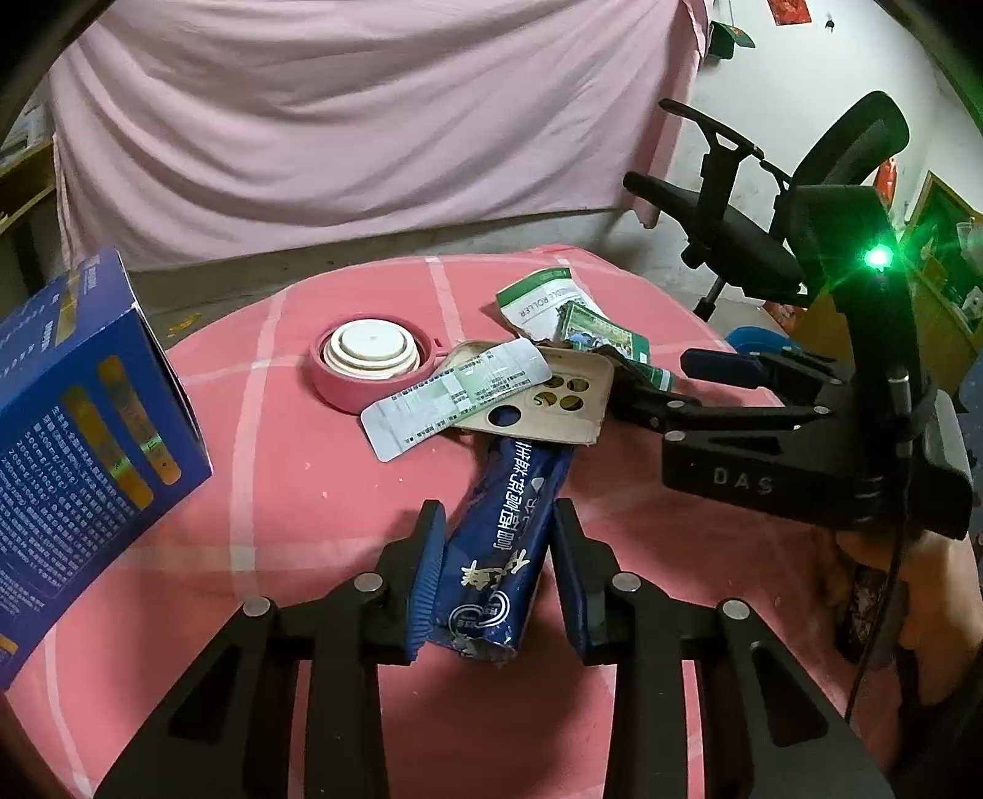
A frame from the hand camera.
wondering how long the white sachet is
Give it in mm. Number only. 81
how far between the pink checked tablecloth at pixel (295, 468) and the white lid at pixel (369, 362)
Give it in mm. Number only. 52
Work out whether the white sachet or the black office chair is the more distant one. black office chair
Is it the white lid or the dark blue wrapper that's farther from the camera? white lid
